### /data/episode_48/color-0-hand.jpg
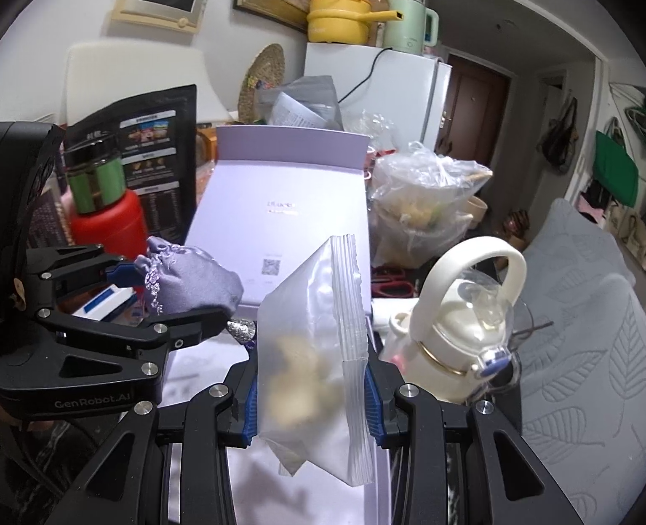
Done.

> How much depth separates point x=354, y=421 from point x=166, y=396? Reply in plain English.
Depth difference is 5.0 inches.
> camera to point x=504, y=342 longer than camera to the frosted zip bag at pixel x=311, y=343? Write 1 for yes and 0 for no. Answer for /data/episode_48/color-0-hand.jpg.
1
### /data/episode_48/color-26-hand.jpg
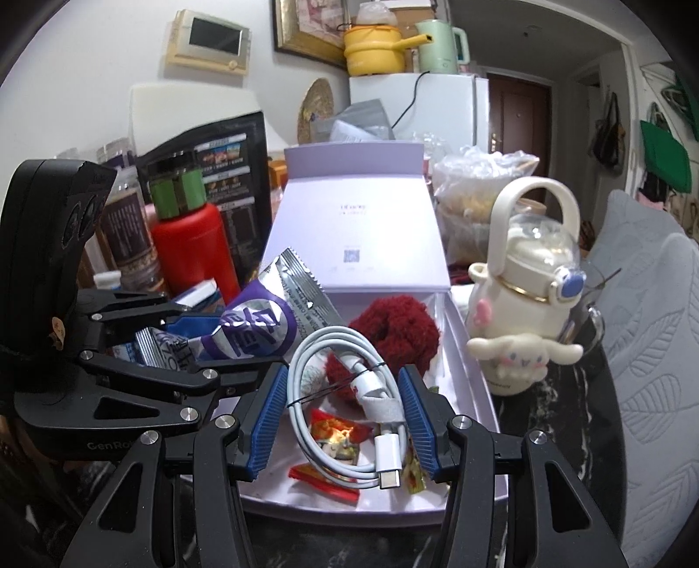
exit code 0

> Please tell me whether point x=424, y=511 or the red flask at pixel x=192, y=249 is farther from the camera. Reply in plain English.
The red flask at pixel x=192, y=249 is farther.
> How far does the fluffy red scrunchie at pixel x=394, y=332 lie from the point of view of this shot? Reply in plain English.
7.8 inches from the camera.
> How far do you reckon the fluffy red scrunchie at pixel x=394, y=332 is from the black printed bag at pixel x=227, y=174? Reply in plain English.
They're about 13.1 inches apart.
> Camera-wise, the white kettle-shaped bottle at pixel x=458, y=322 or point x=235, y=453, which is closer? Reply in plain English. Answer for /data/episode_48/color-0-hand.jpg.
It's the white kettle-shaped bottle at pixel x=458, y=322.
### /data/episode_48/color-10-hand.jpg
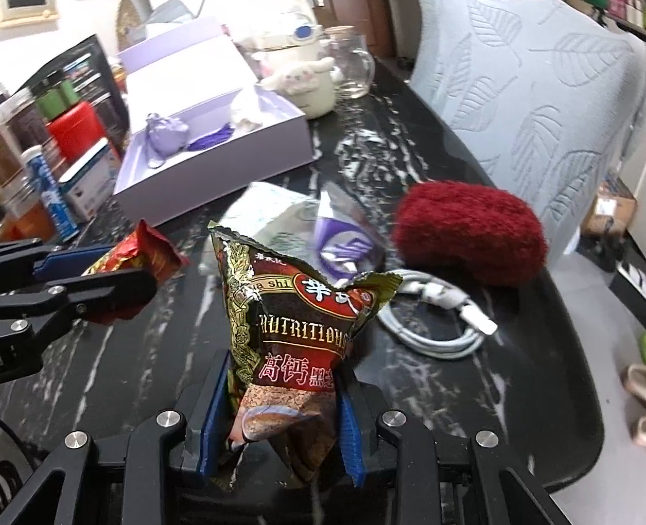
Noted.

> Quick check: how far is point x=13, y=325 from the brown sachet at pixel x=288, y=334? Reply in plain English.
About 3.7 inches, straight-line.
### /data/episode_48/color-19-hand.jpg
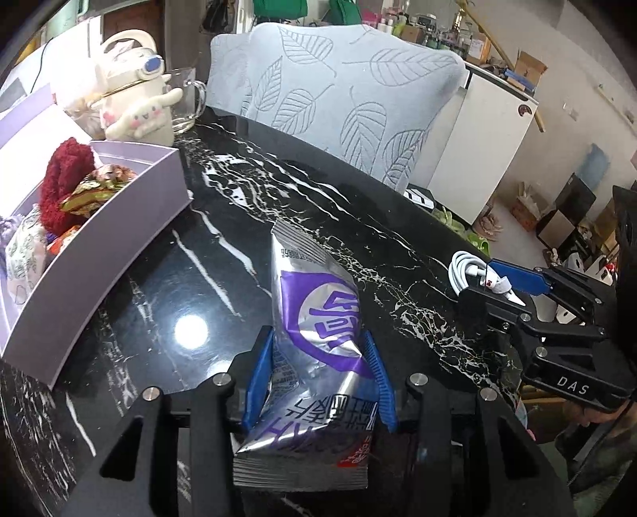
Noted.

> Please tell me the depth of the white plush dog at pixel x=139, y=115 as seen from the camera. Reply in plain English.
I'd say 6.8 inches.
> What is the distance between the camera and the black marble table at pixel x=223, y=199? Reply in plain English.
Close to 8.4 inches.
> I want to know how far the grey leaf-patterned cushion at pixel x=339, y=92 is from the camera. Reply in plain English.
I'd estimate 13.7 inches.
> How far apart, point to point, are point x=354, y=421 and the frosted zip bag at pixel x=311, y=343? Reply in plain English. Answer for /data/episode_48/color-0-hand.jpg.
Straight line: 1.4 inches.
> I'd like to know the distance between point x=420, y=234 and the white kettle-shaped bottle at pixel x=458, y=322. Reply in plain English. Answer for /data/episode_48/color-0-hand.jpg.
About 9.7 inches apart.
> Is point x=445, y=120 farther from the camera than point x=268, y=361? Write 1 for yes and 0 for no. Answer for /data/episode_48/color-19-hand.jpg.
1
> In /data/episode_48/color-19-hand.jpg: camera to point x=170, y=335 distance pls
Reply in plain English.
About 5.2 inches from the camera.
